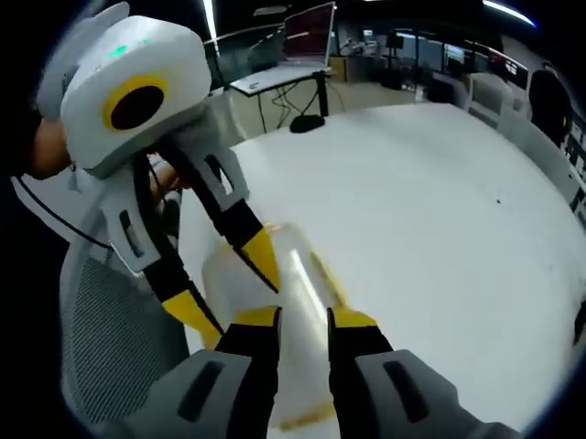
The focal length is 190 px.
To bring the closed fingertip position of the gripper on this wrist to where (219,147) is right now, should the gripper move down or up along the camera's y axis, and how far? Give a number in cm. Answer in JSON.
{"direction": "up", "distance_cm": 10.1}

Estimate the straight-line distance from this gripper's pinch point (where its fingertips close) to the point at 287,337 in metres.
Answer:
0.091

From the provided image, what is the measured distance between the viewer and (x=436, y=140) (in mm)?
389

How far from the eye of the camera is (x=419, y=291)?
0.611ft

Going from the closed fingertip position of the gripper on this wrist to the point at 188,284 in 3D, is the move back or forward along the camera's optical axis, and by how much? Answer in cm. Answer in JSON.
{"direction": "back", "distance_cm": 2.6}

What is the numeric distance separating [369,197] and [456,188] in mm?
186

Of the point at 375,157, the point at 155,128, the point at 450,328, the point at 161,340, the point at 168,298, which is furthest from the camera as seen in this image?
the point at 375,157

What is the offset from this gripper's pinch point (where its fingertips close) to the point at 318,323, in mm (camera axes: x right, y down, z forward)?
(7, 54, 60)

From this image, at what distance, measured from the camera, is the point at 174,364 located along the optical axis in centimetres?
16.4

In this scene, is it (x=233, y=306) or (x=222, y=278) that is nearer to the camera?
(x=233, y=306)

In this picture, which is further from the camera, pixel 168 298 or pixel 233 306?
pixel 233 306

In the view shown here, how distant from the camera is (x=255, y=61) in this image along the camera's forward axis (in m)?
3.383

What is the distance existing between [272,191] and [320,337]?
0.790 ft

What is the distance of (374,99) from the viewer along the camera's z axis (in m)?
2.670

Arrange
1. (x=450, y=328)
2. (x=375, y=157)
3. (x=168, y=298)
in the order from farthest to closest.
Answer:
(x=375, y=157) > (x=450, y=328) > (x=168, y=298)

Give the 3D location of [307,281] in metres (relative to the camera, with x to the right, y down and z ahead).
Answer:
(0.007, 0.070, 0.221)

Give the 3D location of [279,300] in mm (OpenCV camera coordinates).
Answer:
(-24, 91, 210)

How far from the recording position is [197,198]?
1.178 ft

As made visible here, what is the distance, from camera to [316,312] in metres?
0.196

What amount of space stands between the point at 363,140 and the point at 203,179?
0.401m

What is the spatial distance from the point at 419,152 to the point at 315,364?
0.440 meters

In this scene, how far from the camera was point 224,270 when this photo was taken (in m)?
0.246

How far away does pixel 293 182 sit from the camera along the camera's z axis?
0.338 m

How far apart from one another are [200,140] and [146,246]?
7.0 cm

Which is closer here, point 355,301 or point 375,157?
point 355,301

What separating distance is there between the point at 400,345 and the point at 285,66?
87.7cm

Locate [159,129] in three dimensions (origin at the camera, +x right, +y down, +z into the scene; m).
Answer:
(-0.071, -0.046, 0.070)
